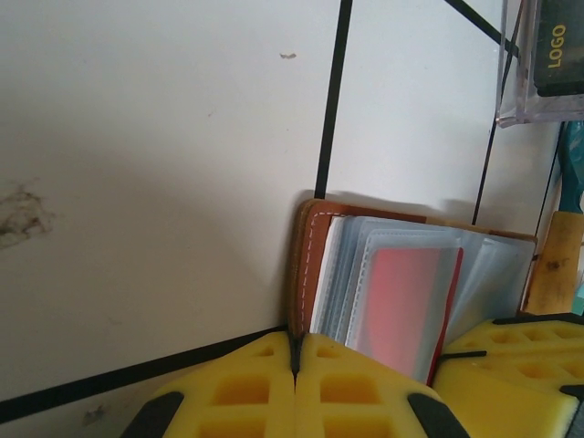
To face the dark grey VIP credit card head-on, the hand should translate 0.106 m right and 0.061 m up.
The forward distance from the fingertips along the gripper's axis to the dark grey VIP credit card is 0.086 m.
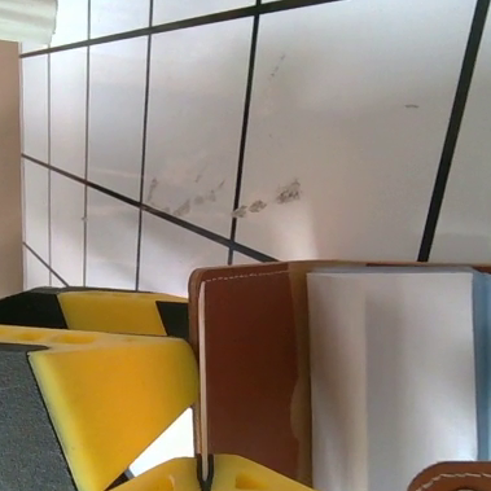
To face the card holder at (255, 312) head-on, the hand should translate 0.014 m right and 0.005 m up.
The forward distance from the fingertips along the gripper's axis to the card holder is 0.057 m.
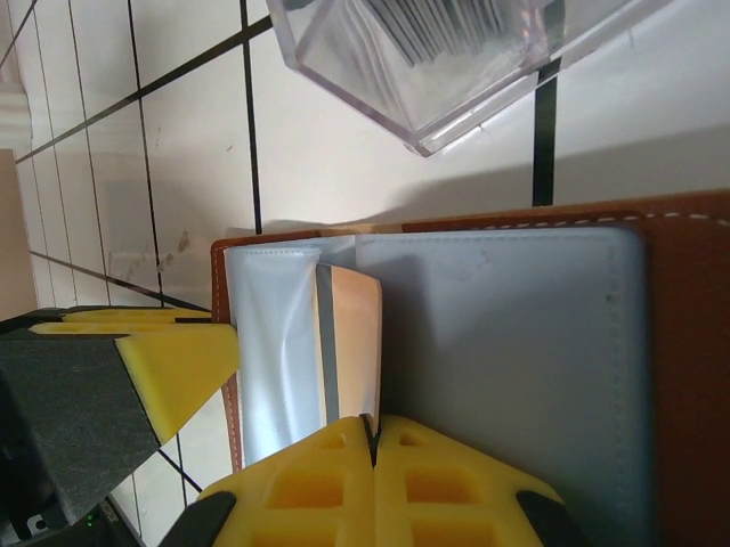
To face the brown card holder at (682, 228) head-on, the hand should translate 0.037 m right and 0.053 m up.
